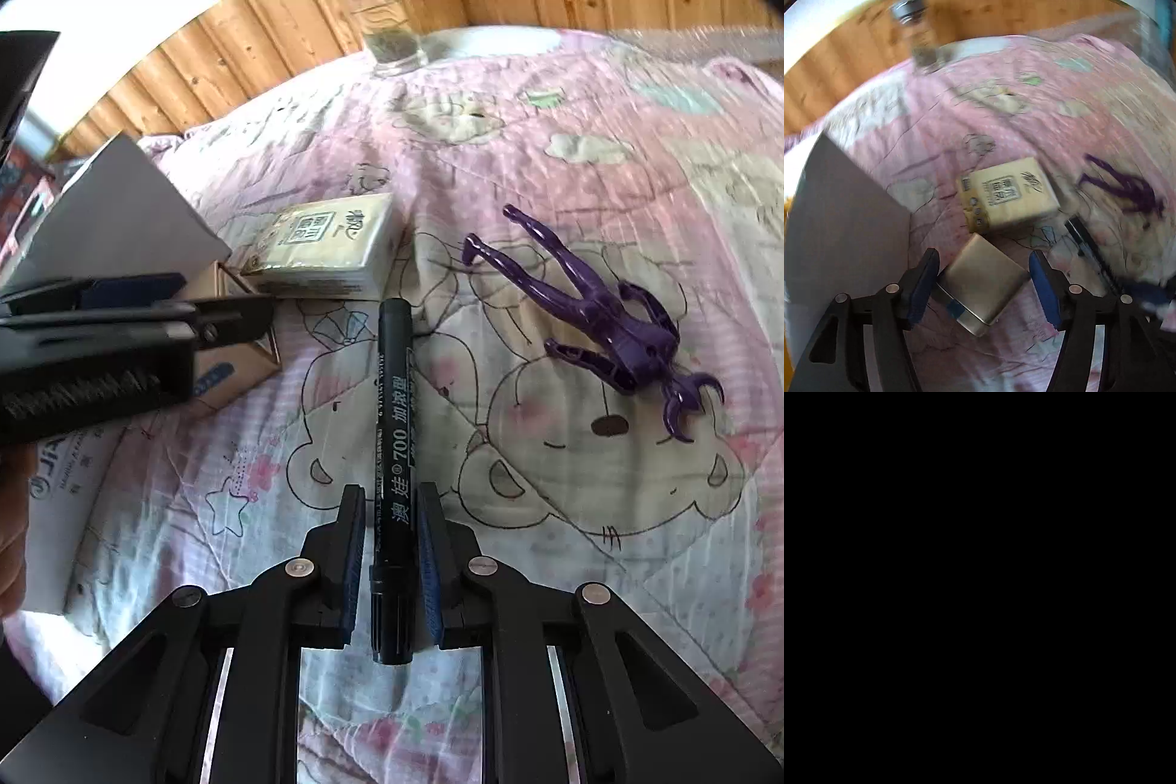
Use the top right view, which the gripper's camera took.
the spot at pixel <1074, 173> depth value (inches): 7
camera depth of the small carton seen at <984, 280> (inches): 4
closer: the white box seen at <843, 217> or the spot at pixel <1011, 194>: white box seen at <843, 217>
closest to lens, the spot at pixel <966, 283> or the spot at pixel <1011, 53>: spot at pixel <966, 283>
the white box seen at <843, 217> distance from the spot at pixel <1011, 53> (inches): 17
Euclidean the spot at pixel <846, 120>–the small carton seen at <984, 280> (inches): 16
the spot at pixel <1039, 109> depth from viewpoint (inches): 9
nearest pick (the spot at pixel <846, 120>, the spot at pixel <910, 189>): spot at pixel <910, 189>
